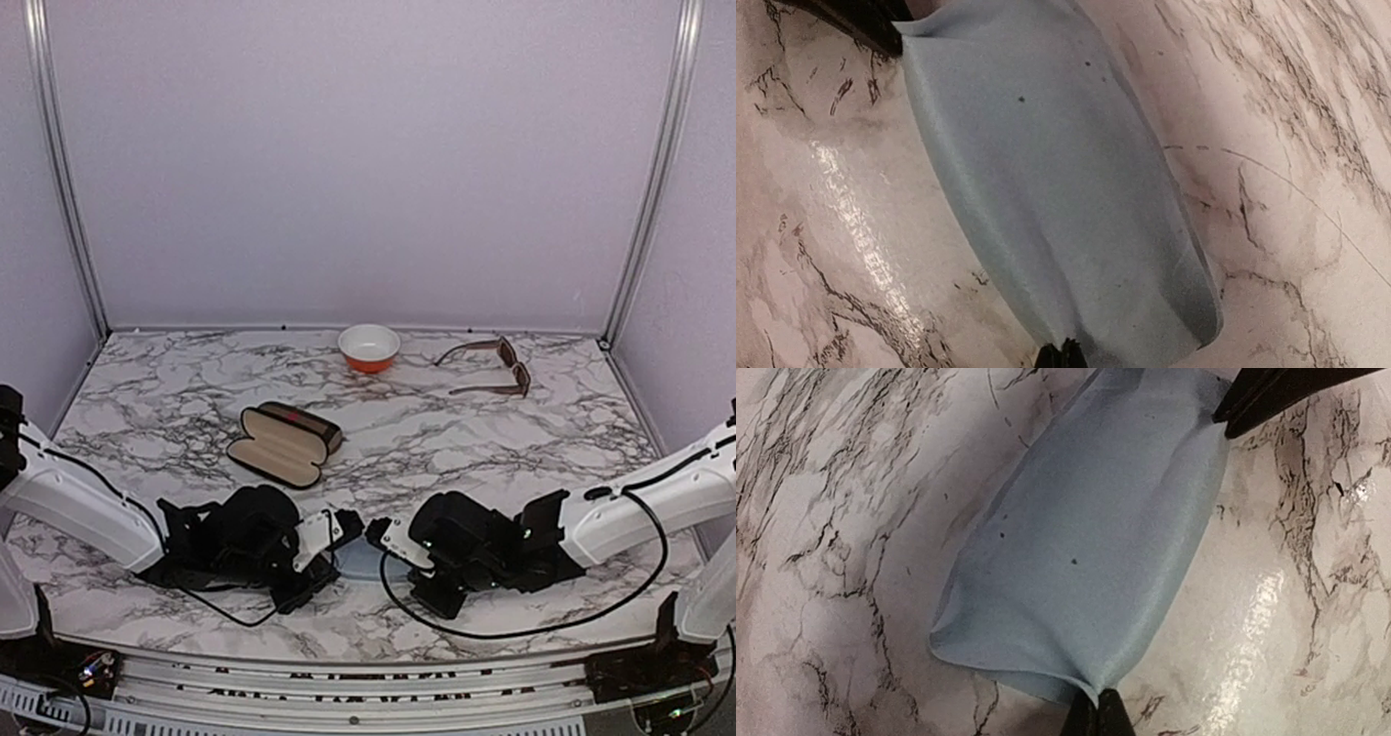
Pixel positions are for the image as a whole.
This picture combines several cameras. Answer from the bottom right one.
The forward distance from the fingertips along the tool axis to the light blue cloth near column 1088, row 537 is 36 millimeters.
